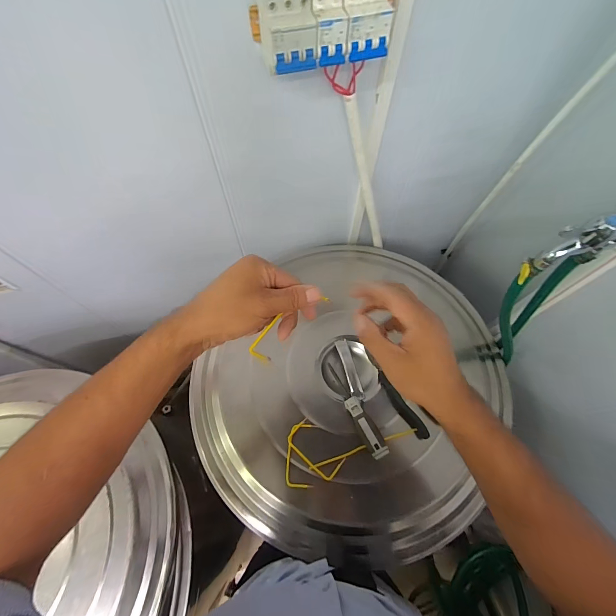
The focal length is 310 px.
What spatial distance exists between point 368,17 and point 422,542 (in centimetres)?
74.5

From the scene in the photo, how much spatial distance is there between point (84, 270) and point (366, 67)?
0.71m

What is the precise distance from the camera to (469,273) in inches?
38.48

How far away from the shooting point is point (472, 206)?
80.4cm

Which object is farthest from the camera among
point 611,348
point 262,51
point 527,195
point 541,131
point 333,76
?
point 527,195

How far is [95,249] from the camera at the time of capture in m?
0.73

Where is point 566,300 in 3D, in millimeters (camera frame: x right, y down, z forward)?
(468, -14, 564)

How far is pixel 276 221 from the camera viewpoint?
2.250 ft

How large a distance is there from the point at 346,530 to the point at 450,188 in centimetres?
76.4

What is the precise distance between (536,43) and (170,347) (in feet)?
2.51

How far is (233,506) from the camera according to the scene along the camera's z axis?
1.758 ft

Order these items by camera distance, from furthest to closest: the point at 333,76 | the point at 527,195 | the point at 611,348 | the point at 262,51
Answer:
1. the point at 527,195
2. the point at 611,348
3. the point at 333,76
4. the point at 262,51

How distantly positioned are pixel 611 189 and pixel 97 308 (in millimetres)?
1094

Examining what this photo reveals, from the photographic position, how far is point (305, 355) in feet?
2.03

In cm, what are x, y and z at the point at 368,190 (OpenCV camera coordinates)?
(12.0, -23.4, 61.9)

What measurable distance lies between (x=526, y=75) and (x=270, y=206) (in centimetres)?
53.2

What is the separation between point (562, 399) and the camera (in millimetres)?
628

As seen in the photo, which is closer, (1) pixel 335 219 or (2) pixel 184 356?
(2) pixel 184 356

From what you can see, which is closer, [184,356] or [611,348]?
[184,356]

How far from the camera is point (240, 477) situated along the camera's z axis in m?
0.55

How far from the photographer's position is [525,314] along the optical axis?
0.54 meters

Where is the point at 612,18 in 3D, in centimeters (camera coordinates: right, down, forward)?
(48.3, -46.0, 49.5)
